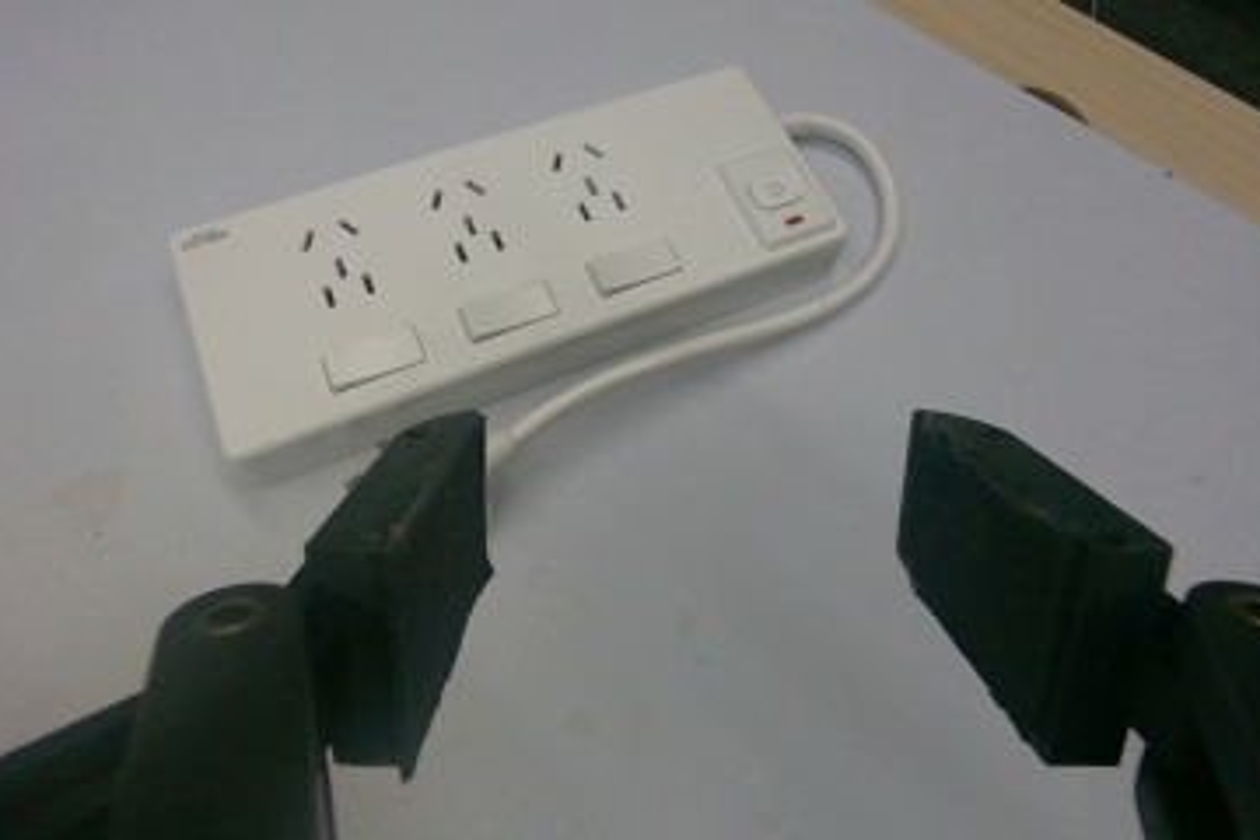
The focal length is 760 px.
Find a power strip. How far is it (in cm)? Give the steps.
Position in the image: (432, 285)
Endpoints: (201, 362), (810, 175)
Size in the image = √((810 − 201)² + (362 − 175)²) = 637 px
True size ≈ 20.9 cm
Depth = focal length × true size / size in the image = 760 × 20.9 / 637 = 24.9 cm
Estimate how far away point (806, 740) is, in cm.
22.1
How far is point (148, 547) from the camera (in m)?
0.23
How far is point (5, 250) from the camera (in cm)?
27.2
